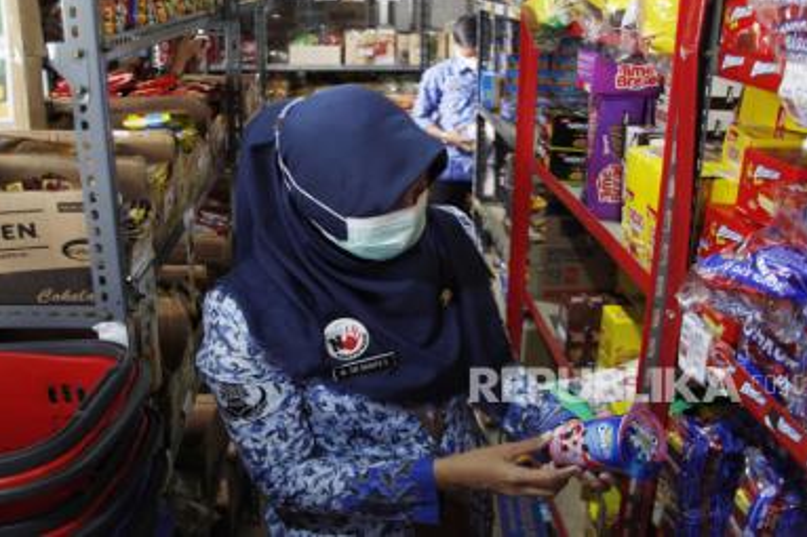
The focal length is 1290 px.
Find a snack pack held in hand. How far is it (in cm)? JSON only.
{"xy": [612, 443], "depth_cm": 170.8}
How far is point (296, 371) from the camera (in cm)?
177.1
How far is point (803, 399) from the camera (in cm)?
146.5
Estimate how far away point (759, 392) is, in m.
1.528
